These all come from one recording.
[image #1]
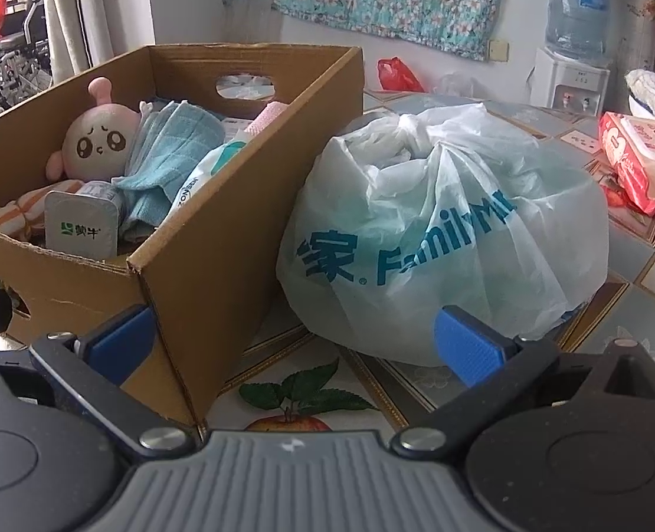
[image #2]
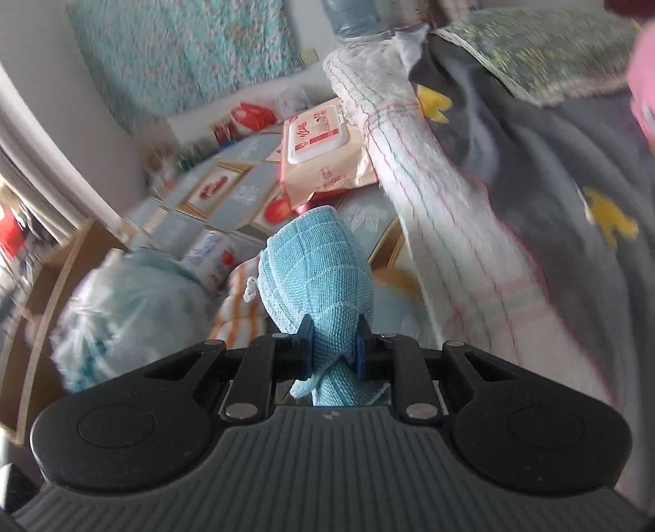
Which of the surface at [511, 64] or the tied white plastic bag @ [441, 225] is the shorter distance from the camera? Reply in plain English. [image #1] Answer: Comparing how far the surface at [511, 64] and the tied white plastic bag @ [441, 225] are from the camera, the nearer is the tied white plastic bag @ [441, 225].
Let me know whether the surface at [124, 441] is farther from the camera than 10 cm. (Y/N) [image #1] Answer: N.
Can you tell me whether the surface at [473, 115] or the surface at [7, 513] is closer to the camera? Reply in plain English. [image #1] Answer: From the camera's viewpoint, the closer of the surface at [473, 115] and the surface at [7, 513] is the surface at [7, 513].
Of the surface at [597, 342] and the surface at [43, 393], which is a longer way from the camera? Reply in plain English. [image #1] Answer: Of the surface at [597, 342] and the surface at [43, 393], the more distant from the viewpoint is the surface at [597, 342].
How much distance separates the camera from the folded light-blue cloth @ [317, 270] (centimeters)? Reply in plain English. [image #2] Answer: The image puts the folded light-blue cloth @ [317, 270] at a depth of 12.9 cm.
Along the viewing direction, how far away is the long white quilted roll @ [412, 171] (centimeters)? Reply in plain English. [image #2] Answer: Along the camera's viewing axis, the long white quilted roll @ [412, 171] is 25.9 cm out.
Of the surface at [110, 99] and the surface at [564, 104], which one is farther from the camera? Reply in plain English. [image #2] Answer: Of the surface at [564, 104] and the surface at [110, 99], the more distant from the viewpoint is the surface at [110, 99].
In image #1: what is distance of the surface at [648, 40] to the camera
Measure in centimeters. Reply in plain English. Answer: The surface at [648, 40] has a depth from the camera of 124.2 cm.
